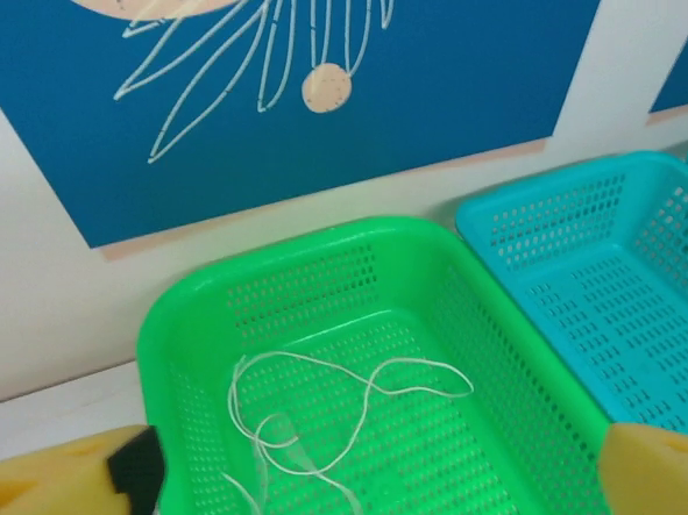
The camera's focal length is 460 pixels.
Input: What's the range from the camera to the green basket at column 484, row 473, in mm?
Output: 349 mm
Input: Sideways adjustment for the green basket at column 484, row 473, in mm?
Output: 83 mm to the right
